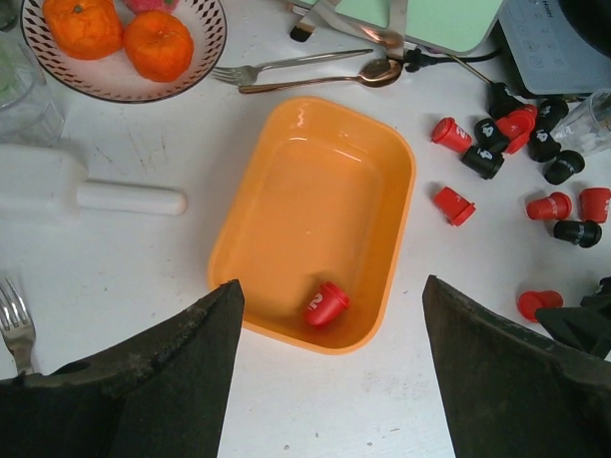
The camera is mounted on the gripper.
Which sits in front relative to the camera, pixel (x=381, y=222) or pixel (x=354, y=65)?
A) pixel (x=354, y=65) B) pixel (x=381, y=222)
B
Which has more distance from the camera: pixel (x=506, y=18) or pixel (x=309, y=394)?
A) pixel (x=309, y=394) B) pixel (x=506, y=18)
B
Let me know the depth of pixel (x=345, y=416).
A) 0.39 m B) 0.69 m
A
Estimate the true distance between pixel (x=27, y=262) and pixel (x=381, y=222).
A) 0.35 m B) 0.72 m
A
